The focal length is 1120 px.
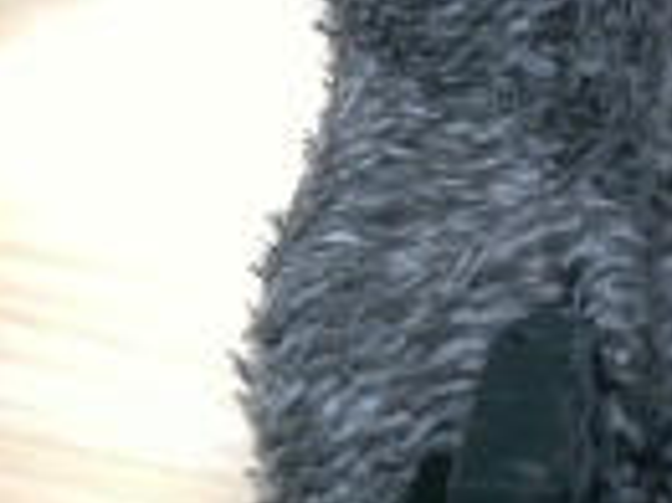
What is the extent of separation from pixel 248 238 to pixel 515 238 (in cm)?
4.1

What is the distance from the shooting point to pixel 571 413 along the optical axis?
82 millimetres

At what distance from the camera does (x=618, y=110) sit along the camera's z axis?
11.5 centimetres

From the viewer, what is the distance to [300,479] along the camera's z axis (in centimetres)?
10.9

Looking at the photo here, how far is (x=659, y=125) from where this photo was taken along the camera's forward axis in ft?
0.343

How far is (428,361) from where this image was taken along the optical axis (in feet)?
0.356

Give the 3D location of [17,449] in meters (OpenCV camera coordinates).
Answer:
(-0.035, 0.023, 0.140)

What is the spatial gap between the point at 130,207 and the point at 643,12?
2.76 inches

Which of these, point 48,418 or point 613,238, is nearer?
point 613,238

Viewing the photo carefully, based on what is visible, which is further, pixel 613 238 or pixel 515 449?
pixel 613 238

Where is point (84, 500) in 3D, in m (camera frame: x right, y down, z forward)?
(-0.027, 0.029, 0.136)

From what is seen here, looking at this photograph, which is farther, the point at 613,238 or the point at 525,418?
the point at 613,238

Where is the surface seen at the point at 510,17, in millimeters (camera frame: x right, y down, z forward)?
(21, -27, 132)

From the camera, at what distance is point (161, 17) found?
0.162 meters

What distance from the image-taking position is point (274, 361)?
117 mm

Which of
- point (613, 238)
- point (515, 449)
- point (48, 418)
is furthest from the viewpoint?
point (48, 418)

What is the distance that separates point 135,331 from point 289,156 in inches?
1.10

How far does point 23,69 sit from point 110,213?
0.025 metres

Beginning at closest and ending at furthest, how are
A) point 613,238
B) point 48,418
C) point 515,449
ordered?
1. point 515,449
2. point 613,238
3. point 48,418

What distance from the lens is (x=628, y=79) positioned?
0.374ft

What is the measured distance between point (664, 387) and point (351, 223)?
45 millimetres

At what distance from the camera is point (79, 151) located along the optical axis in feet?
0.510
